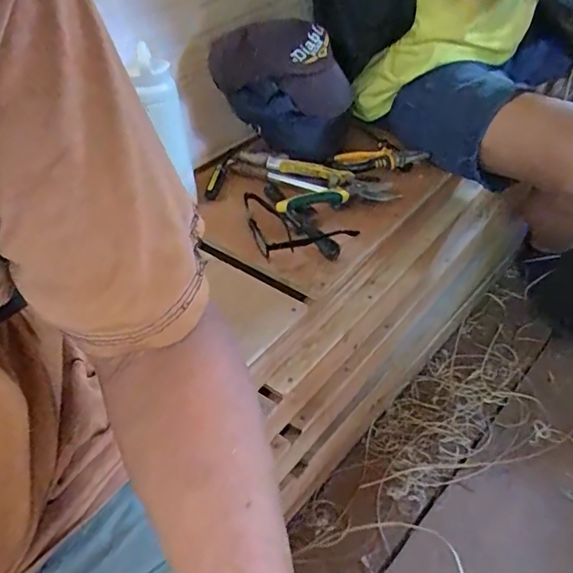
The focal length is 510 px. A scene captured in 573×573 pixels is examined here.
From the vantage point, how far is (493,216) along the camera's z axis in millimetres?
1026

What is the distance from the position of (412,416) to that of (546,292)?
40.4 cm

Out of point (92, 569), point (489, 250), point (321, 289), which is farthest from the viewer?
point (489, 250)

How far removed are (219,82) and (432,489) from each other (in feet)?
2.439

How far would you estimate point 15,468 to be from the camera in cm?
27.6

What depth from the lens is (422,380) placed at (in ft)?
3.066

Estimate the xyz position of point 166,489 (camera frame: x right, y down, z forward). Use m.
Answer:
(-0.059, 0.099, 0.249)

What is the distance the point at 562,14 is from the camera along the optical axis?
956mm

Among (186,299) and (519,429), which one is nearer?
(186,299)

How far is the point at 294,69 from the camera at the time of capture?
0.819 m

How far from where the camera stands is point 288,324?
24.85 inches

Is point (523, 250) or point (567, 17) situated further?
point (523, 250)

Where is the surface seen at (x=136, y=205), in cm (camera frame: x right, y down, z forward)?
(-7.0, -3.8, 24.1)

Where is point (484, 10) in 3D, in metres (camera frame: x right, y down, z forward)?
(0.316, -0.442, 0.827)

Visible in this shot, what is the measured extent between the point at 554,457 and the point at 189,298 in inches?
29.24

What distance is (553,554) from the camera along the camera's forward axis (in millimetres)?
717

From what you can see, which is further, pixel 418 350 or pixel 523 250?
pixel 523 250

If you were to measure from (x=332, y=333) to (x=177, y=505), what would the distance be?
0.476 meters

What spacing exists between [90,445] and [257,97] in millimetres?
673

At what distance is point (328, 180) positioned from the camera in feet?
2.659

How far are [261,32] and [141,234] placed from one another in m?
0.689

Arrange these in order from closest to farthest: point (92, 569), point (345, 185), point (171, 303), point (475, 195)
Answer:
point (171, 303) < point (92, 569) < point (345, 185) < point (475, 195)

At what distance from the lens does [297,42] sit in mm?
813
